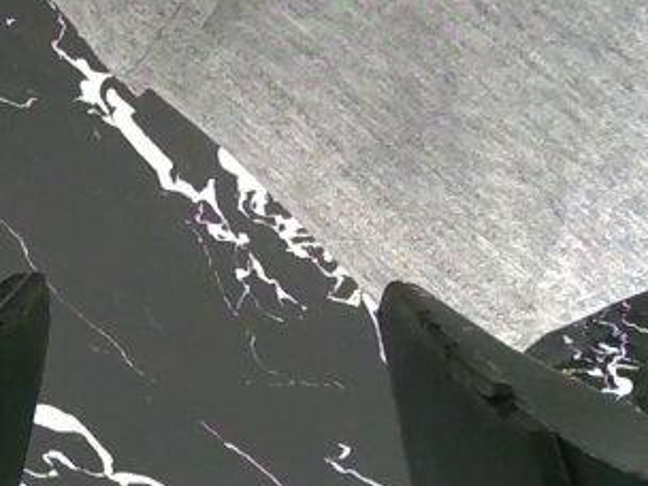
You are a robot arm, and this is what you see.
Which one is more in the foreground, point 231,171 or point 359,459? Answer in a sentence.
Point 231,171 and point 359,459 differ in depth, and the closer of them is point 231,171.
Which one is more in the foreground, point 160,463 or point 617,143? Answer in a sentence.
Point 160,463 and point 617,143 differ in depth, and the closer of them is point 617,143.
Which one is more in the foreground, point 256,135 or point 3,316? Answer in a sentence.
Point 256,135 and point 3,316 differ in depth, and the closer of them is point 3,316.
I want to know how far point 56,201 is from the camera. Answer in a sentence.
Measured from the camera, point 56,201 is 217 millimeters away.
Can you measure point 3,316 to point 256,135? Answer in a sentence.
In the real scene, point 3,316 and point 256,135 are separated by 84 millimeters, point to point.
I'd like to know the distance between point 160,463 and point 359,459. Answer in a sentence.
The real-world distance between point 160,463 and point 359,459 is approximately 70 millimeters.
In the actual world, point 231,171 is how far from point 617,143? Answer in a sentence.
distance from point 231,171 to point 617,143 is roughly 84 millimeters
